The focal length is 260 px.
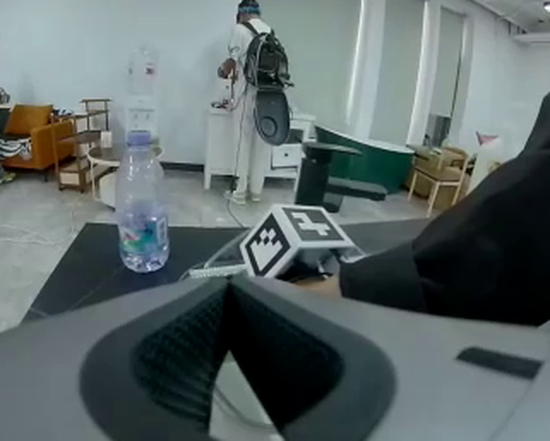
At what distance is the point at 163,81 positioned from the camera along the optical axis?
2.16m

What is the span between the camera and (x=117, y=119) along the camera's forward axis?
219.7cm

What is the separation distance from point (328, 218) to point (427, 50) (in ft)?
12.48

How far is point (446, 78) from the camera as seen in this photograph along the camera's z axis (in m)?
3.05

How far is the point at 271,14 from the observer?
218.0 centimetres

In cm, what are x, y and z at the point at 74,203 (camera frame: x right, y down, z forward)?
(-155.4, -6.0, 167.6)

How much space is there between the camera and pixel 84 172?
1.82 metres

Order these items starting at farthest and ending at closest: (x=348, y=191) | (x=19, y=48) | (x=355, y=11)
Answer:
(x=355, y=11), (x=19, y=48), (x=348, y=191)

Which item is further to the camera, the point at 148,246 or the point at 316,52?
the point at 316,52

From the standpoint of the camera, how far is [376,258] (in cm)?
21.9

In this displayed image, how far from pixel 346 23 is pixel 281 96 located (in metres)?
1.71

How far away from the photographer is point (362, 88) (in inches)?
109.07

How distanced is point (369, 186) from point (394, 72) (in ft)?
10.70

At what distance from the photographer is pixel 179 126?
2.43 metres

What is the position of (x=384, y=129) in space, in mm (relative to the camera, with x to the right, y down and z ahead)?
(1459, -1111, 3184)

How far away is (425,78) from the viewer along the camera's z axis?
2.92 metres

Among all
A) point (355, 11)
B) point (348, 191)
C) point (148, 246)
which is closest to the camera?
point (148, 246)

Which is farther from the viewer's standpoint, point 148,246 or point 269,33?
point 269,33

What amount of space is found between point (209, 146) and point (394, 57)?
2.57 meters

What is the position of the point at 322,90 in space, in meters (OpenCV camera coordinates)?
(0.601, -1.466, 2.753)

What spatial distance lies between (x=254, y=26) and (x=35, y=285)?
2185 mm

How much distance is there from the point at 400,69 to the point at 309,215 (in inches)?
139.10

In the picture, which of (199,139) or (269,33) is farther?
(199,139)
